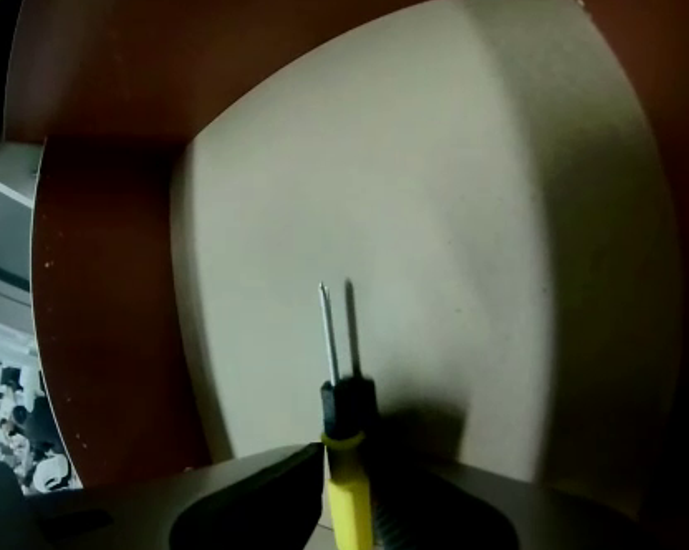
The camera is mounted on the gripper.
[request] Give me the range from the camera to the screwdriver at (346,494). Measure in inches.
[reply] It's roughly 3.3in from the lens.
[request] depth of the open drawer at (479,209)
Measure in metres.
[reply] Its depth is about 0.077m.
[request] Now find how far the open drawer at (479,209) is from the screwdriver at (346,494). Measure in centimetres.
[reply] Just about 12.5cm.
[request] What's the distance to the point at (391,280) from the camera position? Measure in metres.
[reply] The depth is 0.090m.
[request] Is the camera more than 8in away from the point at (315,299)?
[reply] No.
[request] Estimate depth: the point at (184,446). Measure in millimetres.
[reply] The camera is 141mm from the point at (184,446).
